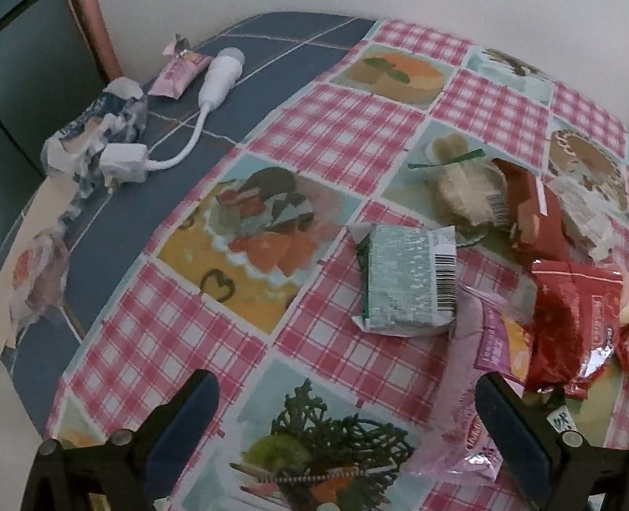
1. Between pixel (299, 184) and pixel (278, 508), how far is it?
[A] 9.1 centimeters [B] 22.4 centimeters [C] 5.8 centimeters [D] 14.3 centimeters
B
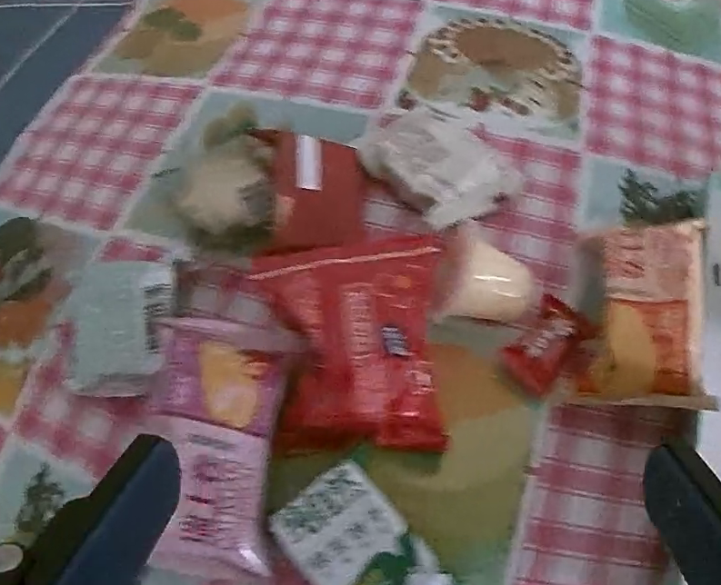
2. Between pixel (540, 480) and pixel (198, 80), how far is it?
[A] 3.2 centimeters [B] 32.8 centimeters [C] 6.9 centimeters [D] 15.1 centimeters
B
